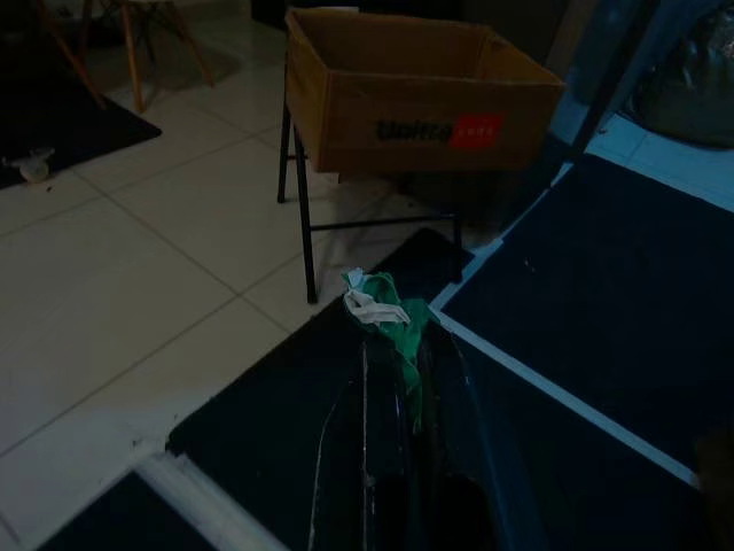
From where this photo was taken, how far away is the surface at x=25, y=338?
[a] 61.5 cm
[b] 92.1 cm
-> [b]
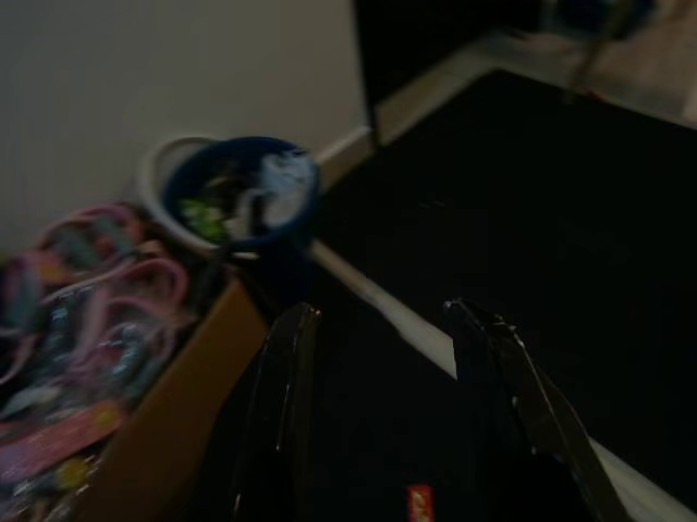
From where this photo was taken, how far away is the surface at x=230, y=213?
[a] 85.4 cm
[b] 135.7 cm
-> [a]
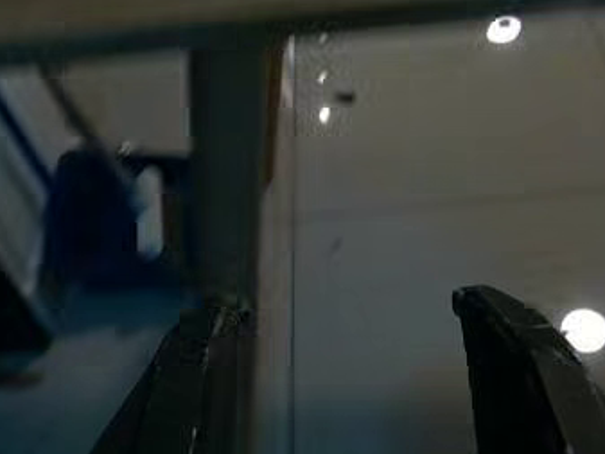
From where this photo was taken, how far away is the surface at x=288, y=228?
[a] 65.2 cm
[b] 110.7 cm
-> [b]
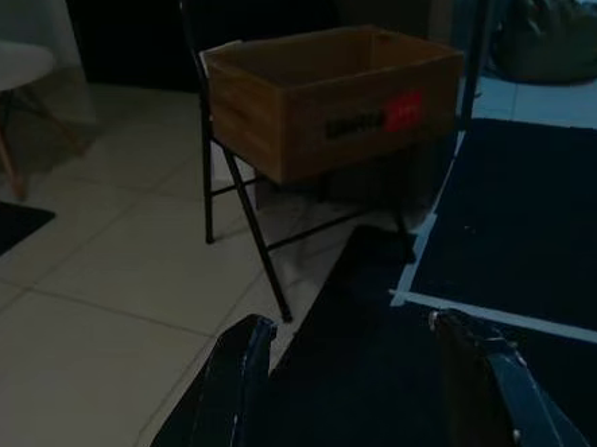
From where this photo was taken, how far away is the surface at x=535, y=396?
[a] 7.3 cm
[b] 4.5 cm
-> [a]
